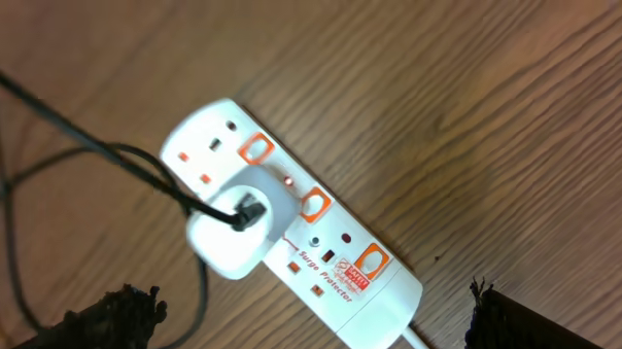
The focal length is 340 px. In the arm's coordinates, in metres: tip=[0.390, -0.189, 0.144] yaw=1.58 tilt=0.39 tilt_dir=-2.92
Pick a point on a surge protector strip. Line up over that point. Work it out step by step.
Surge protector strip: at (337, 267)
Spot straight below the gripper: (333, 226)
Error right in the image ≈ 0.004 m
Error up in the image ≈ -0.026 m
Image right, in the arm's axes = (cos(yaw), sin(yaw)) = (cos(1.58), sin(1.58)) = (-0.009, 1.000)
Image up, in the arm's axes = (-sin(yaw), cos(yaw)) = (-1.000, -0.009)
Move = error right * image right + error up * image up = 0.004 * (-0.009, 1.000) + (-0.026) * (-1.000, -0.009) = (0.026, 0.004) m
Target = tip + move = (0.390, -0.189) + (0.026, 0.004) = (0.416, -0.185) m
Length of the move = sqrt(0.026^2 + 0.004^2) = 0.026 m
Lined up already (within 0.02 m)? 0.026 >= 0.02, so no
